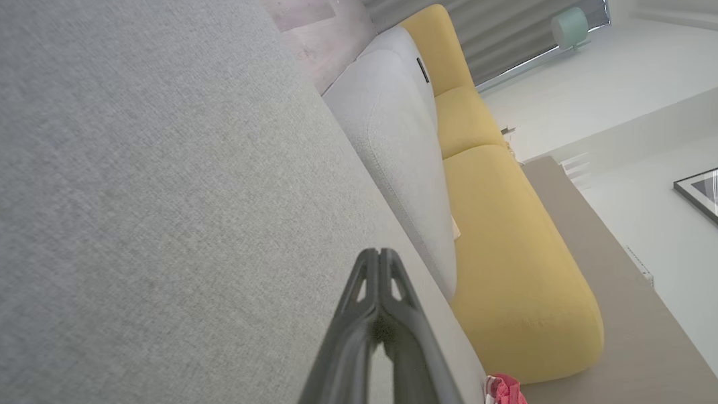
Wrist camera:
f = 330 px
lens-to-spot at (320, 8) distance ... 195 centimeters
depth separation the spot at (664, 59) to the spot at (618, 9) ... 87 centimeters
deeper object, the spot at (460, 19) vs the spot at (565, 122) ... the spot at (460, 19)
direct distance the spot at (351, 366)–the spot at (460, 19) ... 390 centimeters
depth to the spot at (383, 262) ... 9 centimeters
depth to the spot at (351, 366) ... 6 centimeters
